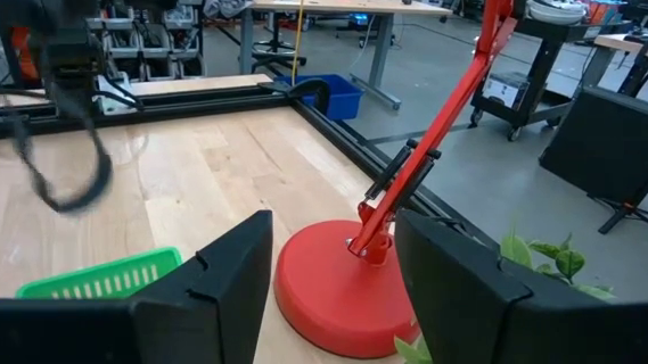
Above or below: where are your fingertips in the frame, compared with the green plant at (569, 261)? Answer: above
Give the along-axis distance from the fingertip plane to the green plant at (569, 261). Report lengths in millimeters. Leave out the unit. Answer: 81
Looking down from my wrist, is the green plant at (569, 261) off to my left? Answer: no
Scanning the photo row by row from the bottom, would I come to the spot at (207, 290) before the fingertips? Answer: yes
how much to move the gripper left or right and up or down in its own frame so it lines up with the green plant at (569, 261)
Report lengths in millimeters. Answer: right 147, down 73
